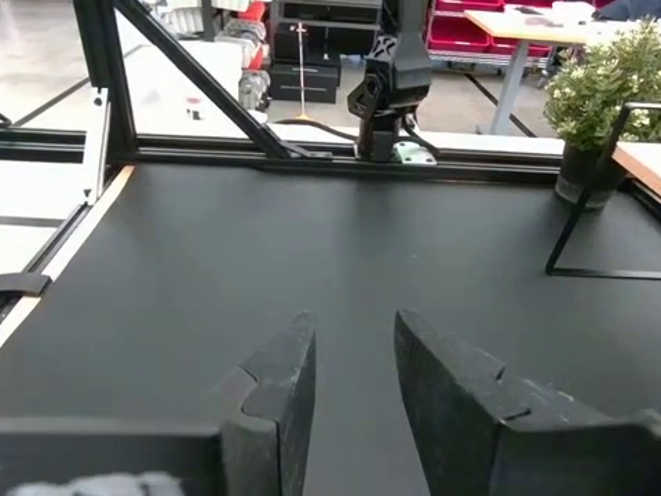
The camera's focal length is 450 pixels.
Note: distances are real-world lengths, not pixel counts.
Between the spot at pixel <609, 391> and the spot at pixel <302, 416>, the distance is 0.373 meters.
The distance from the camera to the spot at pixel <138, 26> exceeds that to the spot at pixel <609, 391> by 0.153 meters.
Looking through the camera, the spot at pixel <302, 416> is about 0.075 meters away.
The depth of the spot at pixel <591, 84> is 0.502 meters.
